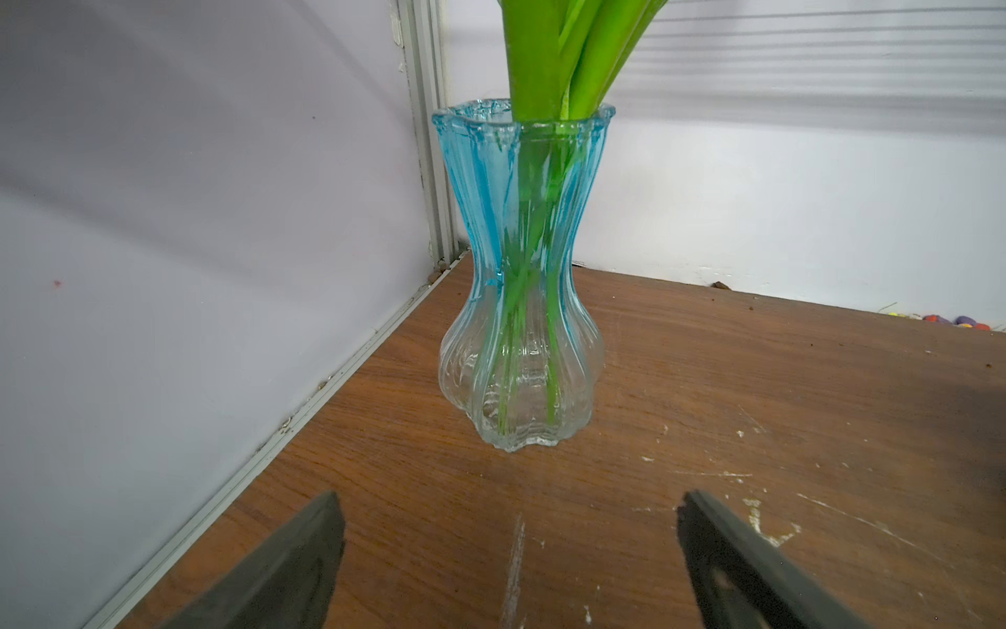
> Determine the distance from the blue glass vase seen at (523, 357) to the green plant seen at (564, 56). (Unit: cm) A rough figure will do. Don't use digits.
fourteen centimetres
